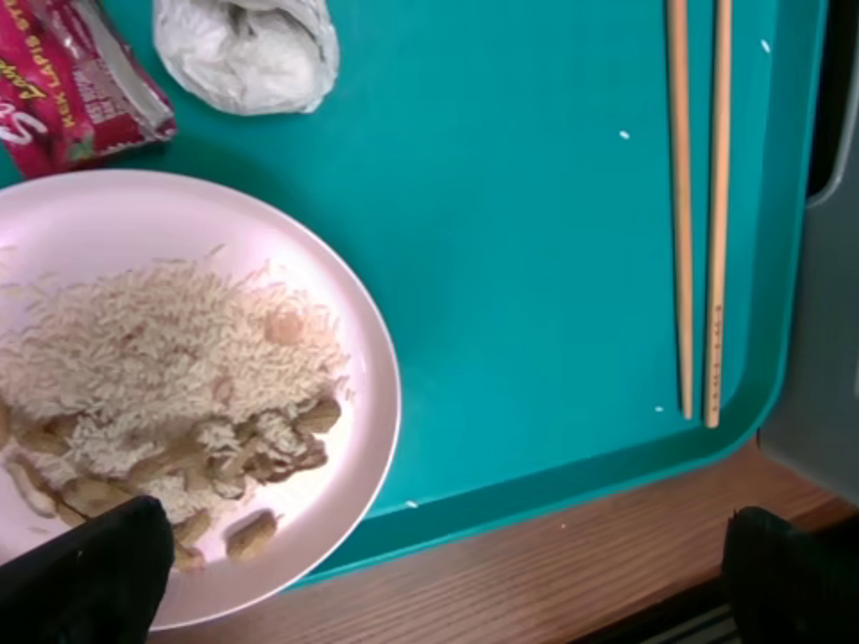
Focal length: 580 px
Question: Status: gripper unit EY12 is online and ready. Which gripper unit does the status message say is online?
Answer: The status message says gripper unit EY12 is online.

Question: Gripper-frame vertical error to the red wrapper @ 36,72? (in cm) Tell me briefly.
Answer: Estimate: 6.4 centimetres up.

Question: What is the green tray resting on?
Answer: A brown wooden surface

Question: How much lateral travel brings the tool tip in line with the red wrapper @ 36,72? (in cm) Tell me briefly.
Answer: From here, 12.8 centimetres left.

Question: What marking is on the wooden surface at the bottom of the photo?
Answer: It has a streaky wood grain pattern.

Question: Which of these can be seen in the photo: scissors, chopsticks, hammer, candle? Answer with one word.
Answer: Chopsticks

